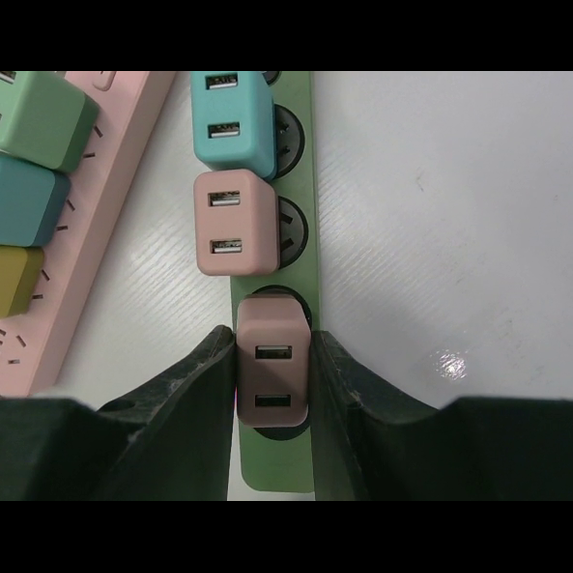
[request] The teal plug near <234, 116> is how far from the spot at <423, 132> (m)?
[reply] 0.116
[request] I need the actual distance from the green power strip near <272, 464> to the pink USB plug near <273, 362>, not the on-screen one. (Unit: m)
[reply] 0.099
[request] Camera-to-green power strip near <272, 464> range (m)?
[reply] 0.199
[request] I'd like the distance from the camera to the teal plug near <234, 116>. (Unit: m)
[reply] 0.140
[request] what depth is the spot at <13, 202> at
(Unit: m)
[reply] 0.170
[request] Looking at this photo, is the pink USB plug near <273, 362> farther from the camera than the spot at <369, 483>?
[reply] Yes
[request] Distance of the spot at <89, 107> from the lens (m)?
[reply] 0.187
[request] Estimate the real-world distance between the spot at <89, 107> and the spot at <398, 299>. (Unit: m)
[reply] 0.190
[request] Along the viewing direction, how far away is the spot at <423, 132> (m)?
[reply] 0.206
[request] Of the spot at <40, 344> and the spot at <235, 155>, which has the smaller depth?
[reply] spot at <235, 155>
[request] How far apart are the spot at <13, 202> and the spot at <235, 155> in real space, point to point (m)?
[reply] 0.110
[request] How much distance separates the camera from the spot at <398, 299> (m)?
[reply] 0.214
